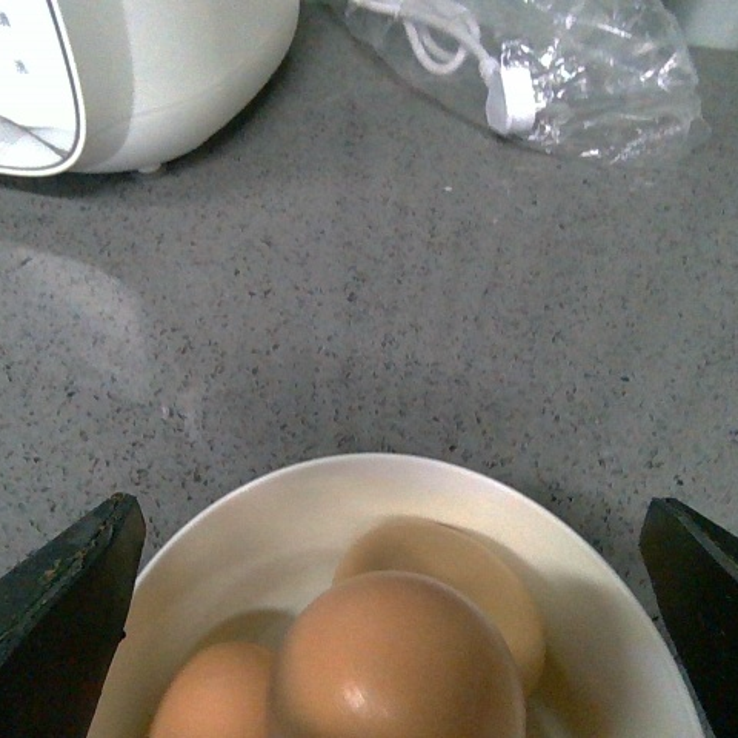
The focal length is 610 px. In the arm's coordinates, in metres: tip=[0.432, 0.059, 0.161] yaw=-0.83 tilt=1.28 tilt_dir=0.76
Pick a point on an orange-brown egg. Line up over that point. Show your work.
Orange-brown egg: pixel (388, 657)
Spot straight below the gripper: (374, 675)
Gap right in the picture: about 0.000 m
Gap up in the picture: about -0.024 m (measured parallel to the ground, though from here the point appears above the landing spot)
Picture right, in the arm's axes = (cos(yaw), sin(yaw)) = (cos(-0.83), sin(-0.83)) = (0.675, -0.738)
Picture up, in the arm's axes = (-sin(yaw), cos(yaw)) = (0.738, 0.675)
Move = gap right * picture right + gap up * picture up = 0.000 * (0.675, -0.738) + (-0.024) * (0.738, 0.675) = (-0.018, -0.016) m
Goal = tip + move = (0.432, 0.059) + (-0.018, -0.016) = (0.414, 0.043) m
Length of the move = sqrt((-0.018)^2 + (-0.016)^2) = 0.024 m
Lined up to begin with (within 0.02 m)? 0.024 >= 0.02, so no
